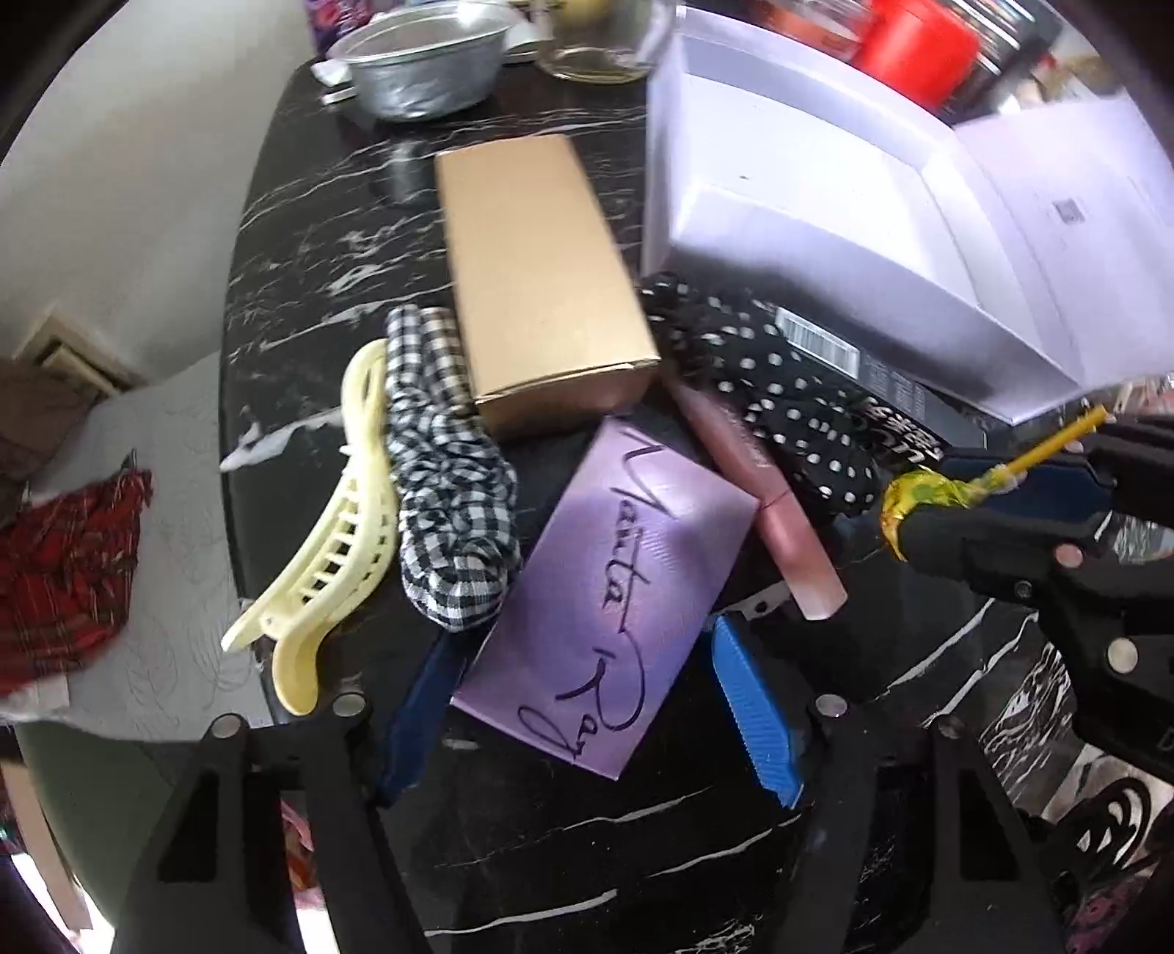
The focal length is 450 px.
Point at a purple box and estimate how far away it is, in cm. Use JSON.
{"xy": [588, 643], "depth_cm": 10.8}
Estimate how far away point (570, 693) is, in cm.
10.6
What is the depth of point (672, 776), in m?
0.119
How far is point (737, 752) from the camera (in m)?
0.122
